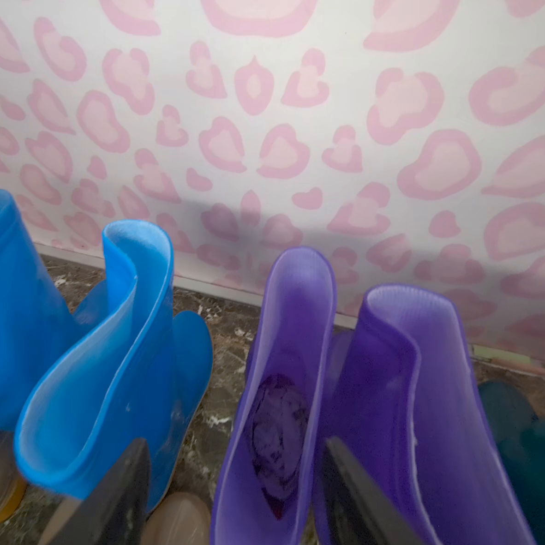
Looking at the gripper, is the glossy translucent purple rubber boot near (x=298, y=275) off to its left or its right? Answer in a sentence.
In this image, the glossy translucent purple rubber boot near (x=298, y=275) sits on the gripper's right.
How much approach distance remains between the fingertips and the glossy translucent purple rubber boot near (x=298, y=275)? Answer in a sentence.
The remaining forward travel before the fingers are even with the glossy translucent purple rubber boot near (x=298, y=275) is 12.8 cm.
